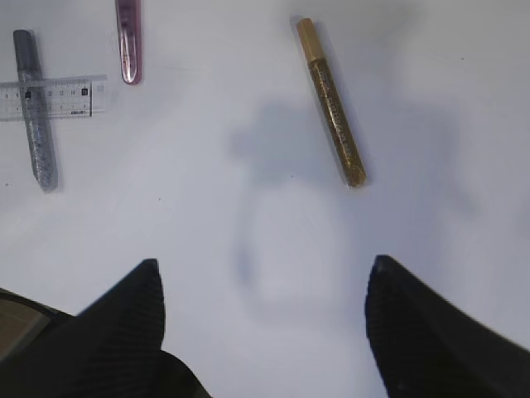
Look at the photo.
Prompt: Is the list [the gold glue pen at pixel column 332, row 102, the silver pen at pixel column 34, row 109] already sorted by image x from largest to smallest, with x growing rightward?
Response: yes

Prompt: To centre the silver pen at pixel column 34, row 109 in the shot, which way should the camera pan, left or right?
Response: left

